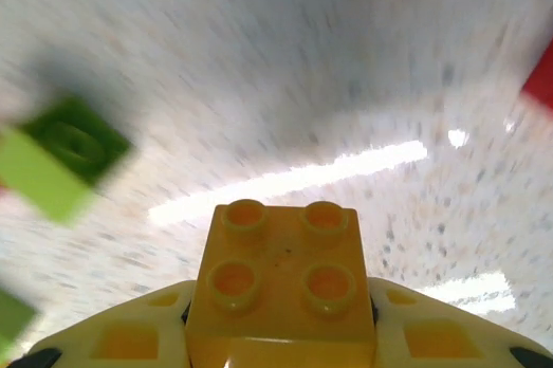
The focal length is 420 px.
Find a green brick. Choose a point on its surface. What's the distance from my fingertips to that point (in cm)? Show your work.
Where the fingertips would meet: at (282, 303), depth ≈ 9.3 cm
Green brick: at (53, 159), depth ≈ 11.7 cm
Ahead = object depth − fingertip depth = 11.7 − 9.3 = 2.4 cm
Right of the fingertips ≈ -6.5 cm
Down from the fingertips ≈ -3.2 cm
Total distance = √(ahead² + right² + down²) = √(2.4² + (-6.5)² + (-3.2)²) = 7.6 cm
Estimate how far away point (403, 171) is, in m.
0.142
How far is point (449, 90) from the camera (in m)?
0.129
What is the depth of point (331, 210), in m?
0.087
